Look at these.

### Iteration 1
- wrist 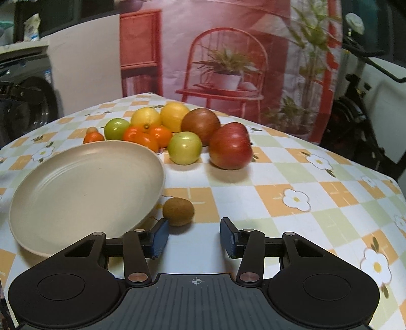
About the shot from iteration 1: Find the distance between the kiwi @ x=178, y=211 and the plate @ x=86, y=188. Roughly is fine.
Approx. 0.13 m

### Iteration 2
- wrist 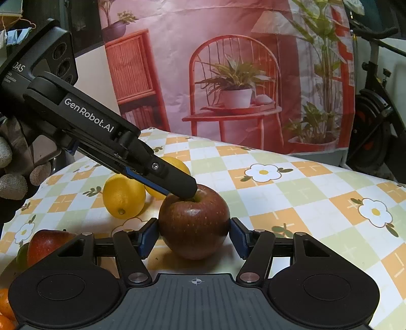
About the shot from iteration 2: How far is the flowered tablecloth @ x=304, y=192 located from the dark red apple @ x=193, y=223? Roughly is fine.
Approx. 0.17 m
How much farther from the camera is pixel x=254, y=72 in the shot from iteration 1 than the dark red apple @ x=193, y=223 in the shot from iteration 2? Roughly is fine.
0.71 m
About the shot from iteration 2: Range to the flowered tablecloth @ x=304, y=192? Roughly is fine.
Approx. 0.22 m
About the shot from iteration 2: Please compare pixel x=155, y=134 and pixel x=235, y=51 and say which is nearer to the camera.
Pixel x=155, y=134
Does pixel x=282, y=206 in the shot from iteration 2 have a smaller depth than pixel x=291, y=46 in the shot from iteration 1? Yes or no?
Yes
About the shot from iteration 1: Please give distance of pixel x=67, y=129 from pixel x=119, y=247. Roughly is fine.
Approx. 0.44 m
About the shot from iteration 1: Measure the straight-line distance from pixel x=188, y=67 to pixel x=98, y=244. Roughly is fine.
Approx. 0.92 m
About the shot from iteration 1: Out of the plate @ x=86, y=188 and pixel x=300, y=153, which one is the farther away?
Pixel x=300, y=153
